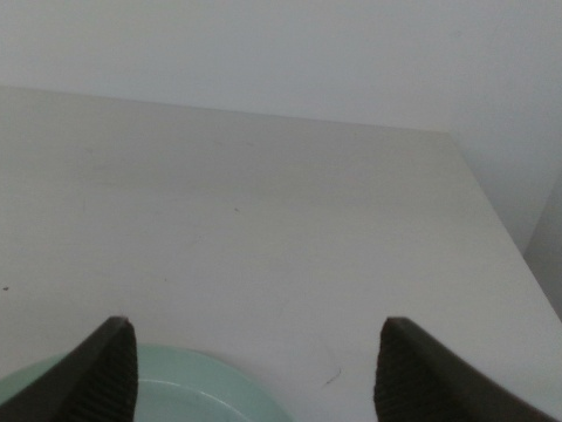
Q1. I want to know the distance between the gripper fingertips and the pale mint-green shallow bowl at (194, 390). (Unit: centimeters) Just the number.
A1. 17.4

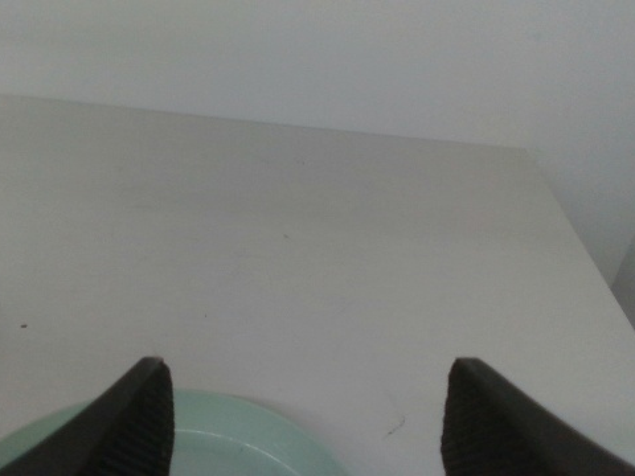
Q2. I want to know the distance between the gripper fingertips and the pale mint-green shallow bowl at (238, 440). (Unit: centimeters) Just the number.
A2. 17.4

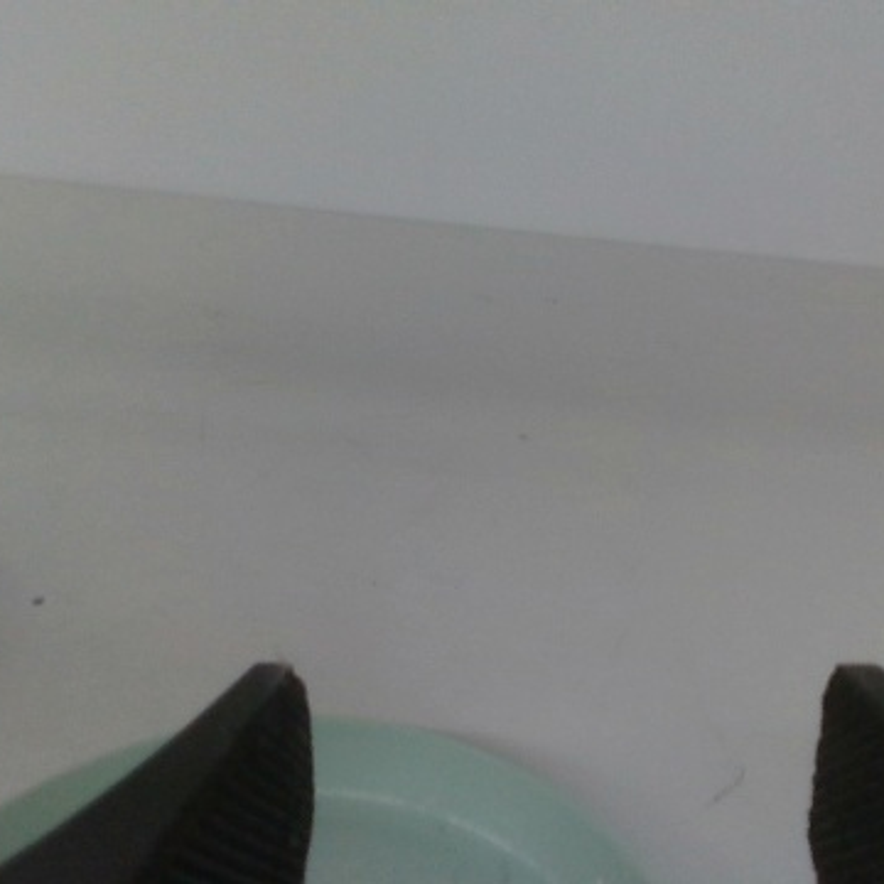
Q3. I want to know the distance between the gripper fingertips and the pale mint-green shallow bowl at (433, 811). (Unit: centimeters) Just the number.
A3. 17.5

